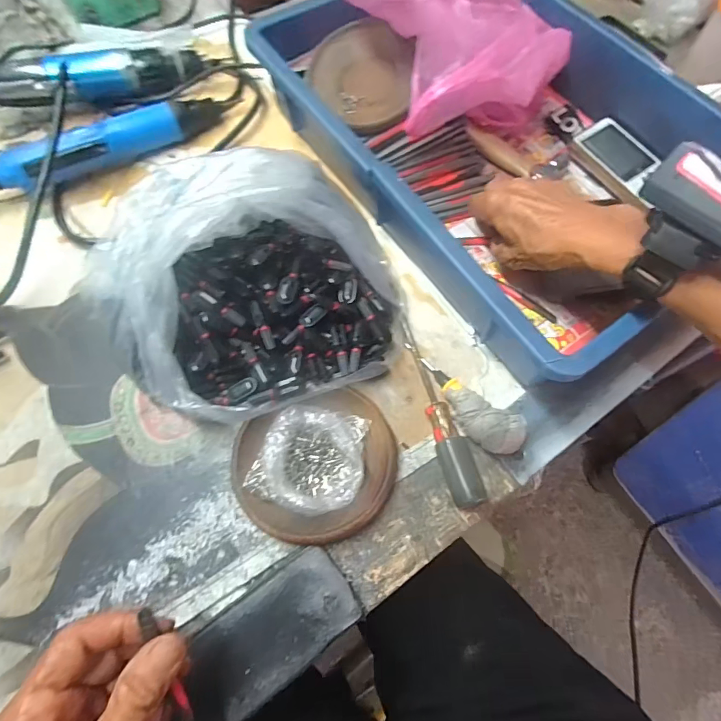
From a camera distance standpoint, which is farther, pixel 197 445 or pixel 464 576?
pixel 464 576

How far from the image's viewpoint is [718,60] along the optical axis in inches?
15.84

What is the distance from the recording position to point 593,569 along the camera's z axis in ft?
2.803

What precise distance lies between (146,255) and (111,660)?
9.32 inches

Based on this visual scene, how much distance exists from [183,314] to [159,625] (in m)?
0.213

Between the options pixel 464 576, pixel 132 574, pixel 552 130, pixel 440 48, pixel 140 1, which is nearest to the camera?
pixel 132 574

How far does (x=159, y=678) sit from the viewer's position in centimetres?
20.1

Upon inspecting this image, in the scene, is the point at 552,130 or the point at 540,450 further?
the point at 552,130

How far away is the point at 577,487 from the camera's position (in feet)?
3.020

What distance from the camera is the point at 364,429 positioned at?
0.324m

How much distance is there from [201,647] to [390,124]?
1.404 ft

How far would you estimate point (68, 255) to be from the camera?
419 millimetres

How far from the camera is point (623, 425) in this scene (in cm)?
89.9

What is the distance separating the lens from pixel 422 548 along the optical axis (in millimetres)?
301

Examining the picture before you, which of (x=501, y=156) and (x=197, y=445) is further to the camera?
(x=501, y=156)

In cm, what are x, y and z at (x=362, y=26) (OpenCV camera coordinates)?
(0.4, -30.4, 40.9)

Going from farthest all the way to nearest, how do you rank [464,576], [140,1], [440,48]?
[140,1]
[464,576]
[440,48]

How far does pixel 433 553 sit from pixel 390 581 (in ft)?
0.117

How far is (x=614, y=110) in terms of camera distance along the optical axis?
16.72 inches

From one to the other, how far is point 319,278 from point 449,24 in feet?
0.692

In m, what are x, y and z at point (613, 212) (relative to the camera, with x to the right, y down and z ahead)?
(0.167, -0.096, 0.279)

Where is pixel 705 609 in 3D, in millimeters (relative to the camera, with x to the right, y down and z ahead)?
(677, 488, 790)

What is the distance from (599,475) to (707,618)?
1.050ft
